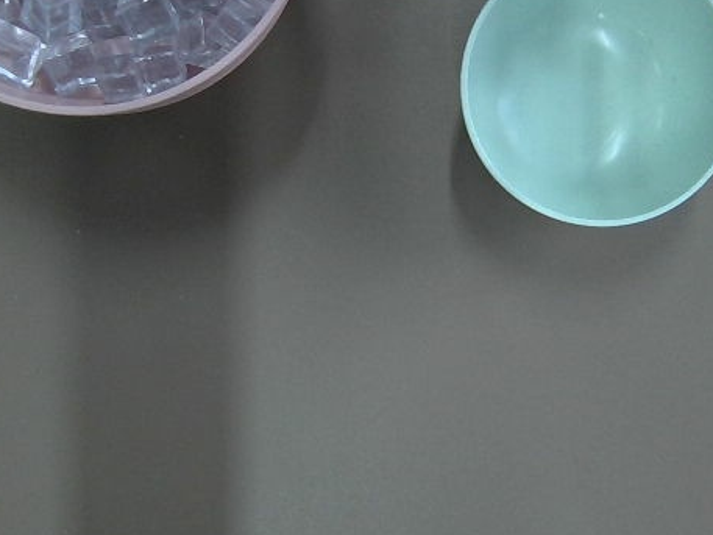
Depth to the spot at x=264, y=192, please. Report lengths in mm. roughly 397 millimetres
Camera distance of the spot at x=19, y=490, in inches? roughly 15.7 inches
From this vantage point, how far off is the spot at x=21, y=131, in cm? roughly 39.4 centimetres
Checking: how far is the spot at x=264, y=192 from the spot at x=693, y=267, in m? roughly 0.242 metres
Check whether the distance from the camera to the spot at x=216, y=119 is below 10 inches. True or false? false
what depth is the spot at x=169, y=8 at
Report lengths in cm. roughly 34.0 centimetres
